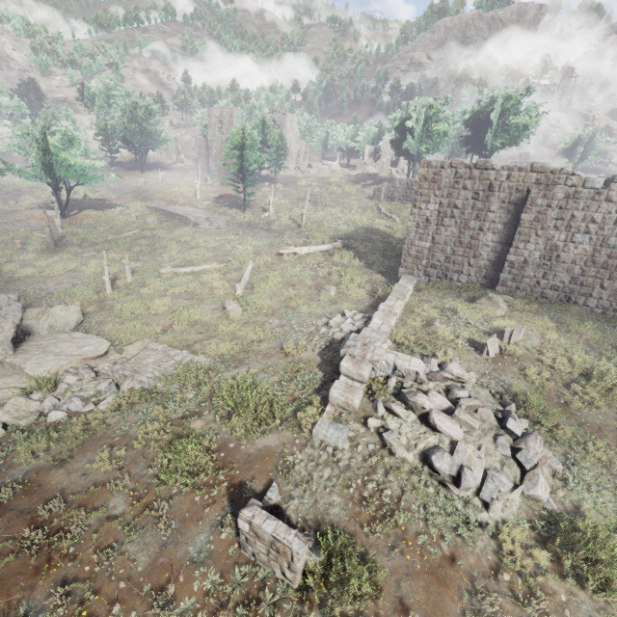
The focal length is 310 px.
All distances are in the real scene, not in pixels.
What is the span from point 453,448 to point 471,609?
290cm

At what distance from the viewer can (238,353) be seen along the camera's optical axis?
39.7 ft

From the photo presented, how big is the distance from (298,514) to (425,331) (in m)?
8.41

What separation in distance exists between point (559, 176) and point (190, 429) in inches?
705

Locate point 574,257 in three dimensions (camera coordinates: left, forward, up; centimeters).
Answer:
(-1254, 1456, 239)

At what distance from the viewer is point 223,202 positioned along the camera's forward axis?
4153 centimetres

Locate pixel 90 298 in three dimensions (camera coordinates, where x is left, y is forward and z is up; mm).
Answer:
(11944, 16875, 554)

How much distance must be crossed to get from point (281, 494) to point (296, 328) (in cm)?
755

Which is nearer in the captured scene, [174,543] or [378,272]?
[174,543]

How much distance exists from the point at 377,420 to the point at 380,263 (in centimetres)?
1450

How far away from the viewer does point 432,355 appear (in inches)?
412

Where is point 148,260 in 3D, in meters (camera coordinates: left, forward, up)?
(11.81, 22.83, 3.53)

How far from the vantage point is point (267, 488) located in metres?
7.11

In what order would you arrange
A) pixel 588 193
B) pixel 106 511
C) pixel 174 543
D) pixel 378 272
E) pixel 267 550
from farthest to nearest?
pixel 378 272, pixel 588 193, pixel 106 511, pixel 174 543, pixel 267 550

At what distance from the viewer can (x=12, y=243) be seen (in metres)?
26.5

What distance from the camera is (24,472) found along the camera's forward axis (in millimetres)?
7441

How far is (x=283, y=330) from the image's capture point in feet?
44.1

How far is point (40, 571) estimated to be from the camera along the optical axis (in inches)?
224

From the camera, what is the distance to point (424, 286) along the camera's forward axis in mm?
16969

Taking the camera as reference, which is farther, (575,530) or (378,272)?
(378,272)

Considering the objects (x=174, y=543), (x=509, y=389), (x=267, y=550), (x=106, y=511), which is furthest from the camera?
(x=509, y=389)

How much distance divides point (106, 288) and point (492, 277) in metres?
21.2

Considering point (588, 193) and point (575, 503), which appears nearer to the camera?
point (575, 503)
